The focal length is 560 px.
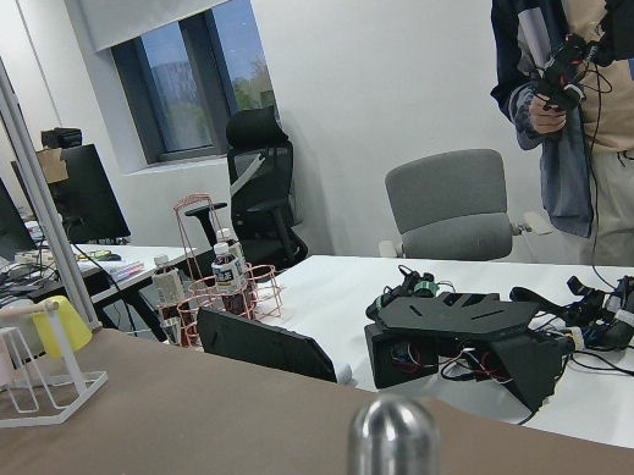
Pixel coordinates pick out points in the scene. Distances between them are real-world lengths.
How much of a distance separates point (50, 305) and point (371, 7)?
2.201 m

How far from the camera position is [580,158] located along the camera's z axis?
1.335m

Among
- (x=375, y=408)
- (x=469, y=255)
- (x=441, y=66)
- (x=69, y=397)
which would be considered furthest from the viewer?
(x=441, y=66)

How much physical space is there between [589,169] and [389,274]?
55.3cm

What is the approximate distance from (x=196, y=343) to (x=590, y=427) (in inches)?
30.91

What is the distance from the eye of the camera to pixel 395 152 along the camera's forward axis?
9.255ft

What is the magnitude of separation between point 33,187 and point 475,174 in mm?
1483

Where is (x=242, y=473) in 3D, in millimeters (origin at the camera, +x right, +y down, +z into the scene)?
(-87, 275, 656)

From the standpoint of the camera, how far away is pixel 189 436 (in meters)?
0.758

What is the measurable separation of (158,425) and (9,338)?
30.1 cm

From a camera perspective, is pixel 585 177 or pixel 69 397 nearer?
pixel 69 397

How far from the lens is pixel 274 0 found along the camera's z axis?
9.690 feet

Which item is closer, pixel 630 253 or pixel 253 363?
pixel 253 363

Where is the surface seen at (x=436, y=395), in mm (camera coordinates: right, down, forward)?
(191, 251, 885)

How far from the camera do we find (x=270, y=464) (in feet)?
2.158

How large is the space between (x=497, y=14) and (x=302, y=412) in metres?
1.085

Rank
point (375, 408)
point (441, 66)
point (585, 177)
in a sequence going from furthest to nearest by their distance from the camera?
point (441, 66)
point (585, 177)
point (375, 408)

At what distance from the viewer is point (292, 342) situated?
2.872ft

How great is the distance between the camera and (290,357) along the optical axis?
89.2cm

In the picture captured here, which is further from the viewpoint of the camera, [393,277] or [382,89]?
[382,89]

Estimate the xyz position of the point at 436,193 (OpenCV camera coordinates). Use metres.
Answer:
(0.450, -0.165, 2.107)

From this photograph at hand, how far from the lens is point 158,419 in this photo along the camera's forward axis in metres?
0.820

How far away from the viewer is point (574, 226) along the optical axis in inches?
54.89
